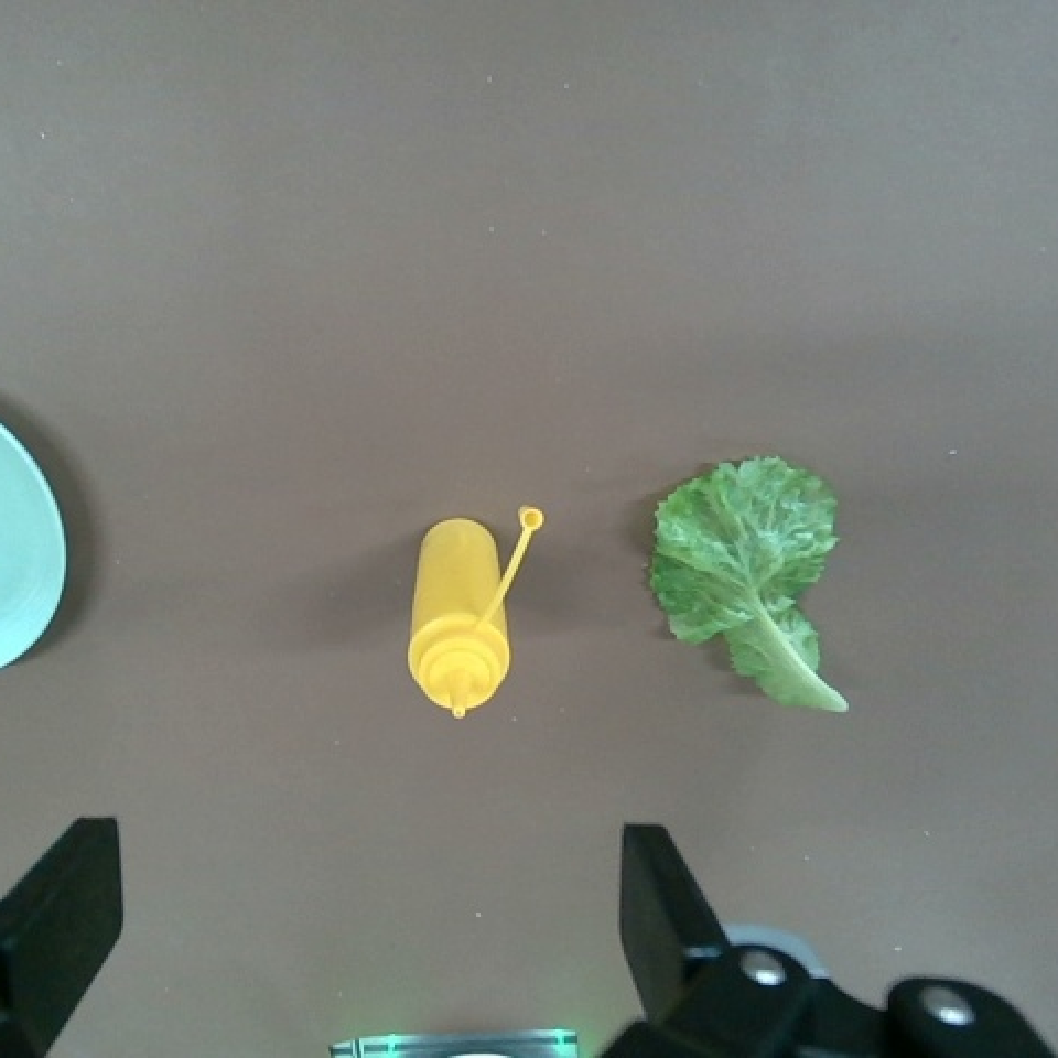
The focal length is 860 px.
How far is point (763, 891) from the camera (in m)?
0.618
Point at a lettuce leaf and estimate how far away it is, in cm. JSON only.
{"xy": [746, 534], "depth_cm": 49.8}
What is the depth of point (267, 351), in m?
0.487
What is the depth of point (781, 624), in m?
0.523
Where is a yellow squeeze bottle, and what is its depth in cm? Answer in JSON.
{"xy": [461, 651], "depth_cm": 38.4}
